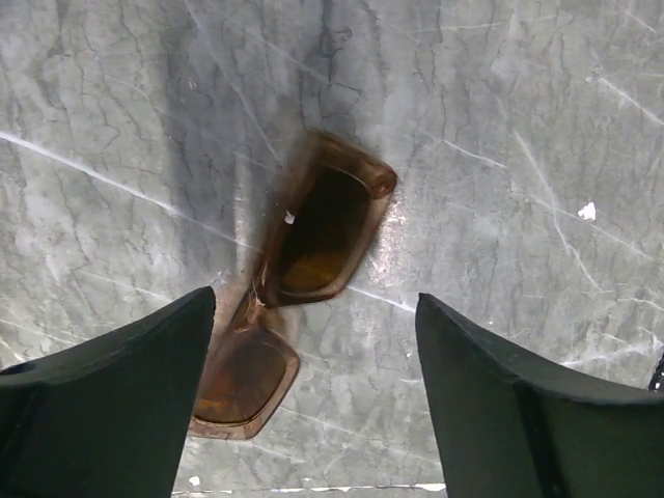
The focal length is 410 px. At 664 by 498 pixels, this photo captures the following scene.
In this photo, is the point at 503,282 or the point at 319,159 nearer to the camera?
the point at 319,159

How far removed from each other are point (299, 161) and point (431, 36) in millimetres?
70

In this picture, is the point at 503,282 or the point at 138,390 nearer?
the point at 138,390

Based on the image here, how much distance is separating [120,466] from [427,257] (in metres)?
0.143

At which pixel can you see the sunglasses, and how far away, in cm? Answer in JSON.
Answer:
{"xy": [312, 250], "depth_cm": 18.0}

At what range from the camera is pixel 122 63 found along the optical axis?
0.147 m

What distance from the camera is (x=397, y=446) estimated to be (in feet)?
0.746

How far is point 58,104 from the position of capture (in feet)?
0.490

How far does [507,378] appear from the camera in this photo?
0.244ft

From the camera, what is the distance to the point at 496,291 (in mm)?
198

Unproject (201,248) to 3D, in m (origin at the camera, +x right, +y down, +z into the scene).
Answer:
(-0.055, -0.001, 0.175)

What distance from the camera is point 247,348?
19.4cm

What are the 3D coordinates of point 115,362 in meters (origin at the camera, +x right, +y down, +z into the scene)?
(-0.043, 0.022, 0.081)

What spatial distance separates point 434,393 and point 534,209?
0.109 m

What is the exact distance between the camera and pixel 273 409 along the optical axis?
0.685 feet

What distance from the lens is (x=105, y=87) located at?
0.488 ft

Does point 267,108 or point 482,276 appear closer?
point 267,108

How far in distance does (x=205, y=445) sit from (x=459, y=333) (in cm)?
16.9
